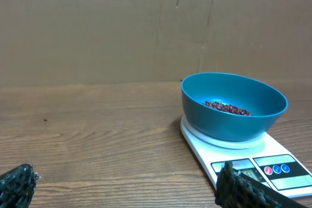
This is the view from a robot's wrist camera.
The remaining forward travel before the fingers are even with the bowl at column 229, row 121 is 16.8 cm.
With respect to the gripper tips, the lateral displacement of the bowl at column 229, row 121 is 14.5 cm right.
